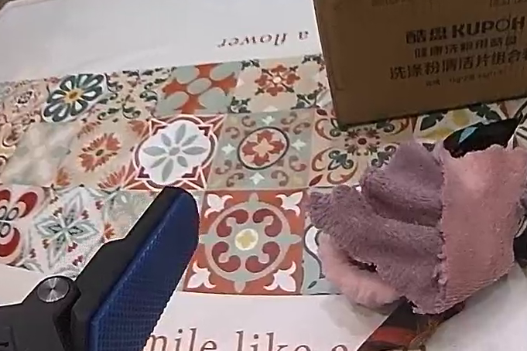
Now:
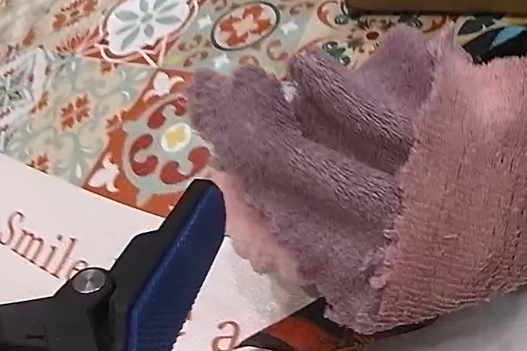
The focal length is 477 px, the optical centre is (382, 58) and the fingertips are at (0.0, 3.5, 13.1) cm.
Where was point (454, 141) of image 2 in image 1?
[461, 202]
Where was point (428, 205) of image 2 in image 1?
[456, 236]
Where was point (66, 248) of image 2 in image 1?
[189, 337]
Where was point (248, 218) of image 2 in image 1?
[354, 272]
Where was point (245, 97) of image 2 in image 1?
[346, 203]
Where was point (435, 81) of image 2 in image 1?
[444, 174]
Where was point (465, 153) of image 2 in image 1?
[468, 207]
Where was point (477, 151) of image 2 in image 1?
[473, 205]
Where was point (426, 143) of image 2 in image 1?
[448, 206]
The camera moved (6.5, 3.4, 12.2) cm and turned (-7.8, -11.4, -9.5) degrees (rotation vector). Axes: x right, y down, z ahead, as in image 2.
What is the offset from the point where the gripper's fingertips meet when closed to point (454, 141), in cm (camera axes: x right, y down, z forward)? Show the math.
In image 1: (461, 202)
Lens distortion: small
Corrected for the turn = (461, 202) rotated by (7.8, 11.4, 9.5) degrees = (538, 158)
Disparity in x = 538 − 454 = 84 px
Pixels from centre = 538 − 382 = 156 px
Depth = (focal length × move right − pixels from centre × move ahead) / disparity = (477 × 6.5 − 156 × 12.2) / 84 = (3100.5 − 1903.2) / 84 = 1197.3 / 84 = 14.3 cm
Right of the camera = (x − centre x) × depth / focal length = (454 − 382) × 14.3 / 477 = 2.2 cm
Down from the camera = (y − centre y) × depth / focal length = (141 − 58) × 14.3 / 477 = 2.5 cm
From the fingertips = (right, down, depth) − fingertips = (2.2, 2.5, 14.3) − (0.0, 3.5, 13.1) = (2.2, -1.0, 1.2) cm
Is that point where the fingertips would close? maybe
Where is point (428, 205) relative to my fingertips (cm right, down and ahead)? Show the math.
In image 1: (456, 236)
Lens distortion: large, but it mostly cancels out here
Corrected for the turn = (456, 236) rotated by (7.8, 11.4, 9.5) degrees = (526, 189)
Disparity in x = 526 − 428 = 98 px
Pixels from centre = 526 − 382 = 144 px
Depth = (focal length × move right − pixels from centre × move ahead) / disparity = (477 × 6.5 − 144 × 12.2) / 98 = (3100.5 − 1756.8) / 98 = 1343.7 / 98 = 13.7 cm
Right of the camera ≈ 1.4 cm
Down from the camera ≈ 4.4 cm
From the fingertips = (right, down, depth) − fingertips = (1.4, 4.4, 13.7) − (0.0, 3.5, 13.1) = (1.4, 0.9, 0.6) cm
Is that point where the fingertips would close? maybe
